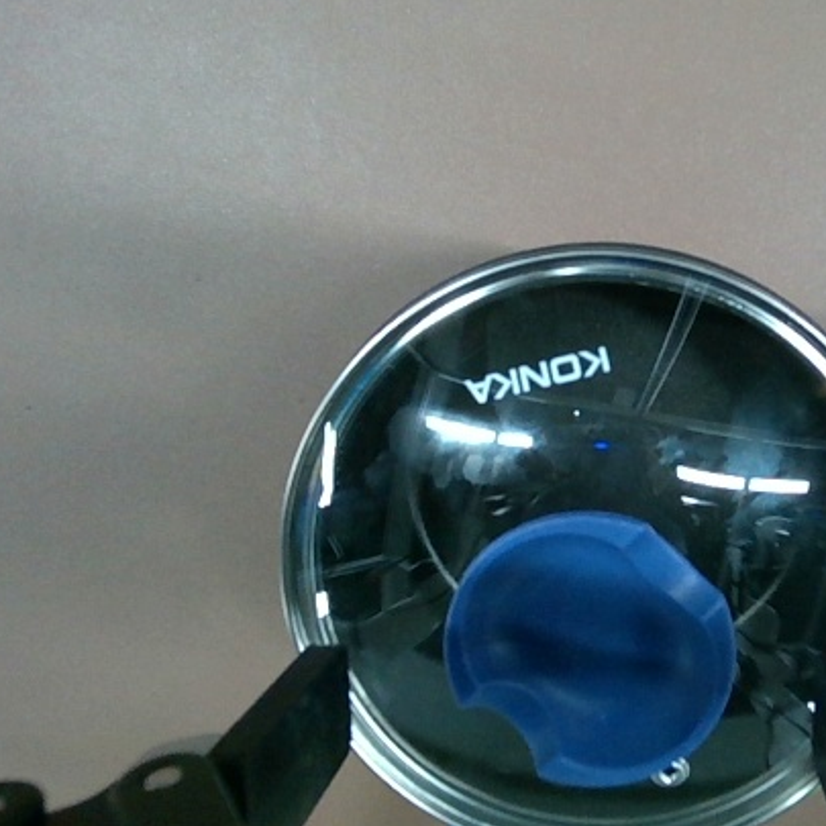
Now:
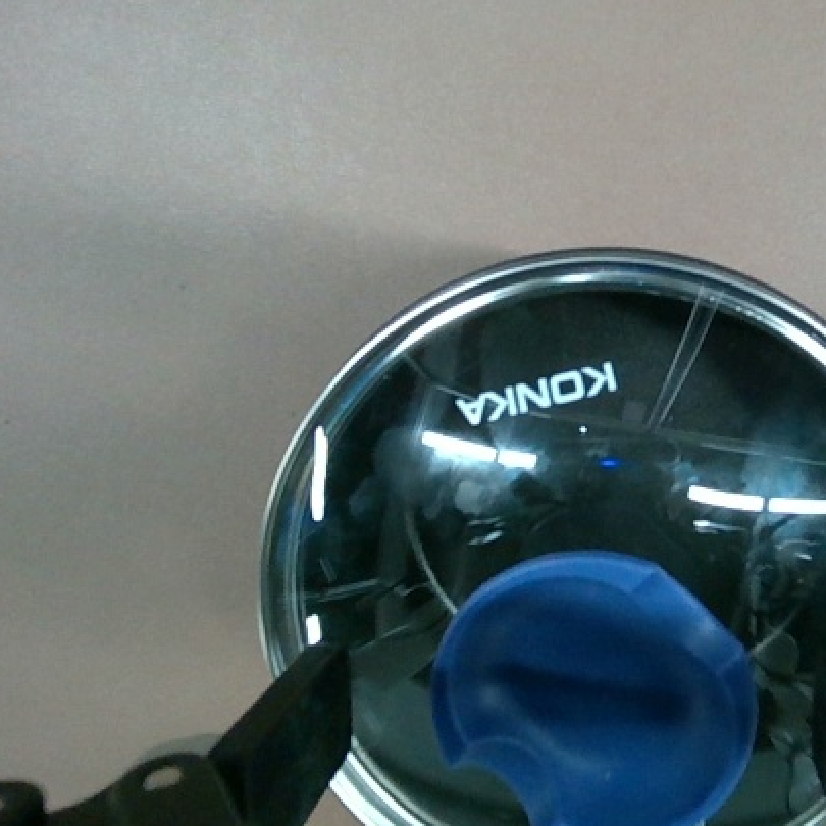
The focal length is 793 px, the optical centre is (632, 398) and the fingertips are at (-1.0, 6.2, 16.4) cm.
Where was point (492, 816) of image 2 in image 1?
[495, 772]
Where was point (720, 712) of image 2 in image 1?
[704, 656]
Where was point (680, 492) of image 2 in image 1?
[667, 466]
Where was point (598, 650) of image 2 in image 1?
[596, 602]
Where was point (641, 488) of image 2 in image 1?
[631, 466]
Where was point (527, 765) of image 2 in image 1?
[530, 707]
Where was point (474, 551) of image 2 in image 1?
[480, 522]
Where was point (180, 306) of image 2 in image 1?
[195, 298]
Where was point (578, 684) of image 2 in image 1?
[576, 634]
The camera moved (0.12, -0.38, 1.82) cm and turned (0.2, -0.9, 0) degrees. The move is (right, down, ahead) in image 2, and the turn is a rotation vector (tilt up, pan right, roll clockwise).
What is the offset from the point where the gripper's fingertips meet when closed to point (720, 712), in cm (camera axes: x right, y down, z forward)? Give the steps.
Same point in image 1: (704, 656)
Lens distortion: small
Corrected for the turn = (704, 656) rotated by (-0.2, 0.9, 0) degrees = (717, 659)
Parallax in y = 659 - 712 = -53 px
Pixels from centre = 659 - 398 = 261 px
Depth = (focal length * move down - pixels from centre * move ahead) / parallax = (793 * (-0.38) - 261 * 1.82) / (-53) = (-301.34 - 475.02) / (-53) = -776.36 / (-53) = 14.6 cm
Right of the camera = (x - centre x) * depth / focal length = (720 - 632) * 14.6 / 793 = 1.6 cm
Down from the camera = (y - centre y) * depth / focal length = (712 - 398) * 14.6 / 793 = 5.8 cm
From the fingertips = (right, down, depth) - fingertips = (1.6, 5.8, 14.6) - (-1.0, 6.2, 16.4) = (2.6, -0.4, -1.8) cm
Between the fingers? maybe
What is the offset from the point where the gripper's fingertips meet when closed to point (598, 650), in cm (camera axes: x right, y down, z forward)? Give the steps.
Same point in image 1: (596, 602)
Lens distortion: small
Corrected for the turn = (596, 602) rotated by (-0.2, 0.9, 0) degrees = (608, 605)
Parallax in y = 605 - 650 = -45 px
Pixels from centre = 605 - 398 = 207 px
Depth = (focal length * move down - pixels from centre * move ahead) / parallax = (793 * (-0.38) - 207 * 1.82) / (-45) = (-301.34 - 376.74) / (-45) = -678.08 / (-45) = 15.1 cm
Right of the camera = (x - centre x) * depth / focal length = (598 - 632) * 15.1 / 793 = -0.6 cm
Down from the camera = (y - centre y) * depth / focal length = (650 - 398) * 15.1 / 793 = 4.8 cm
From the fingertips = (right, down, depth) - fingertips = (-0.6, 4.8, 15.1) - (-1.0, 6.2, 16.4) = (0.4, -1.4, -1.3) cm
Between the fingers? maybe
